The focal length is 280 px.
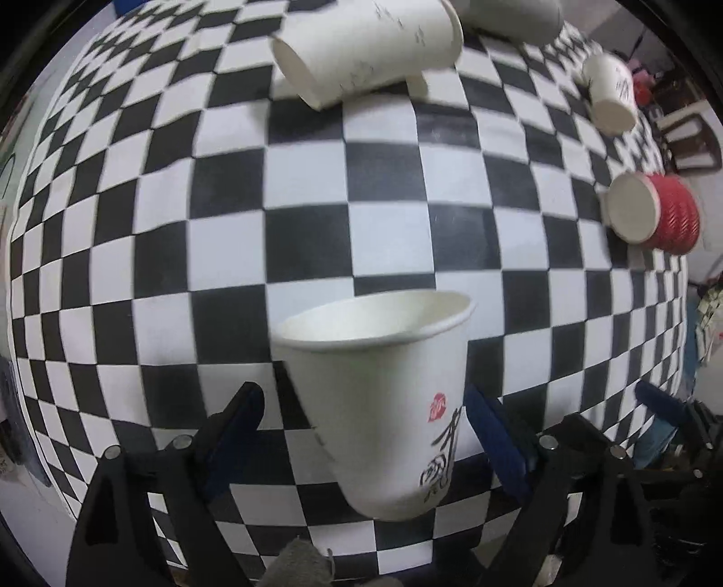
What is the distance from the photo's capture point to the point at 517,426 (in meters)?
0.08

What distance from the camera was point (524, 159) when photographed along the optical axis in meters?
0.14

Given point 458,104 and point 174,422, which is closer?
point 174,422

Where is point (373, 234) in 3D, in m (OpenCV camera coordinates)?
(0.004, -0.033, 0.129)

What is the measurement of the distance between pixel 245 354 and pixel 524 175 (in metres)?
0.19

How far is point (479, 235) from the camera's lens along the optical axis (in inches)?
5.41

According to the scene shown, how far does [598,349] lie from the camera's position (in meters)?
0.16

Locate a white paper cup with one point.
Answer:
(384,398)

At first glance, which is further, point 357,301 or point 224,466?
point 357,301

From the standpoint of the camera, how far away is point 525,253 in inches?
5.61

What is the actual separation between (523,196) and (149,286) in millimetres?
221

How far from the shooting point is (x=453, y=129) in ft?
0.45

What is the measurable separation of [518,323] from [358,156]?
127 millimetres

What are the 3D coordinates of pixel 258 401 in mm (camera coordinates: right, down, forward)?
(-43, 40, 103)

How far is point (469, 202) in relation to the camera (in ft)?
0.45

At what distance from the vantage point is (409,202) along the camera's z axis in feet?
0.43

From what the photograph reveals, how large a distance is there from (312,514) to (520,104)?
0.31 meters

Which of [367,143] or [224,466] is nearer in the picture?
[224,466]
